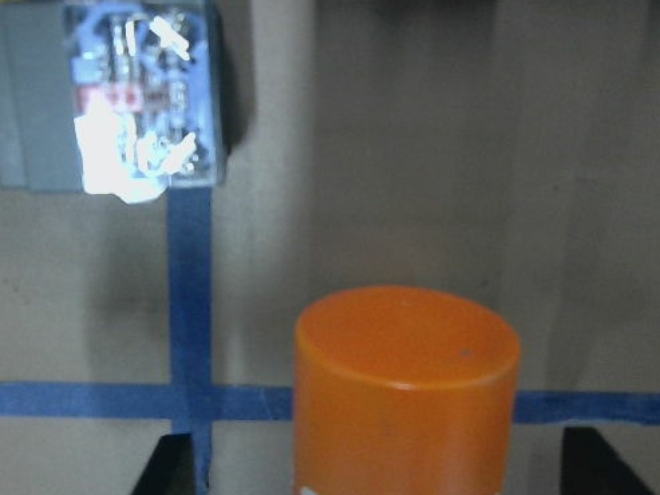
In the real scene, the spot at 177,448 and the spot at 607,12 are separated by 5 inches, point to point.
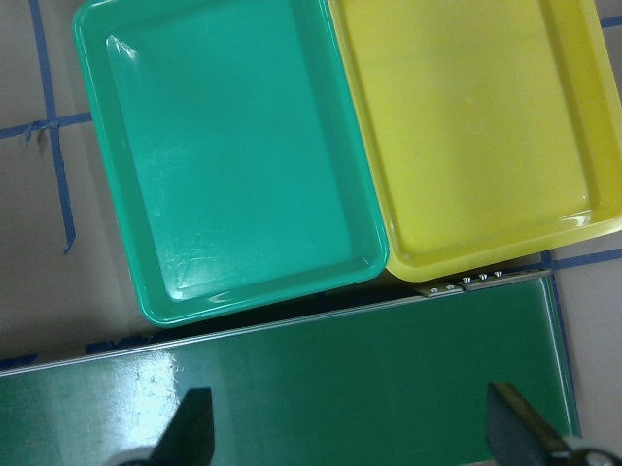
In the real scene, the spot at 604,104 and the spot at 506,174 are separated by 4 inches, point to point.
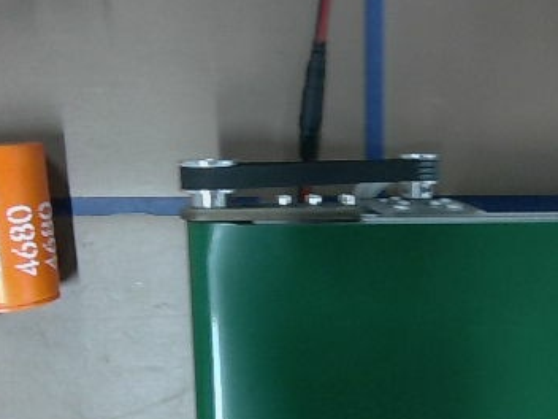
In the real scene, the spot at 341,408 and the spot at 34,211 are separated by 7 inches, point to point.
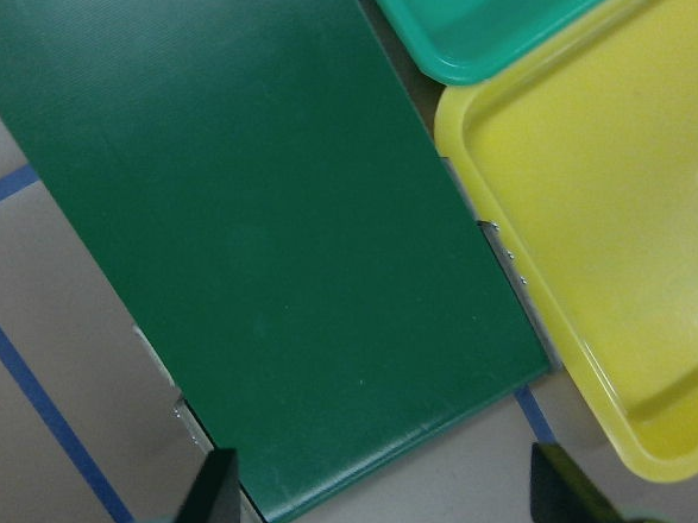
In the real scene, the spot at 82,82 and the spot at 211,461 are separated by 6 inches, point to point.
